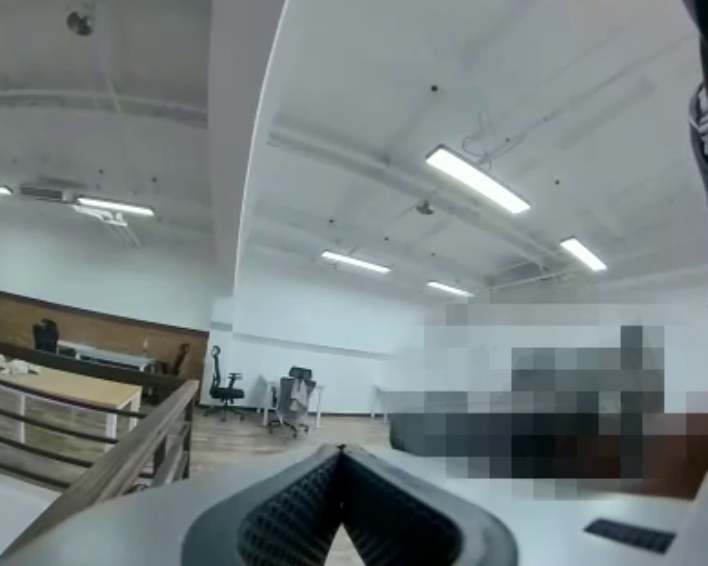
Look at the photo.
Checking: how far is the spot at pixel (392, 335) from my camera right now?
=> ~603.6 cm
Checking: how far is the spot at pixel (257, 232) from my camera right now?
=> ~475.5 cm
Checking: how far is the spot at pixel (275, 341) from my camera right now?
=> ~499.0 cm
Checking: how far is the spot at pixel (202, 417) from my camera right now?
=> ~362.1 cm
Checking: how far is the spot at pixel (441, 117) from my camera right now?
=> ~248.3 cm
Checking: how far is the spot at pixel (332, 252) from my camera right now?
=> ~420.5 cm
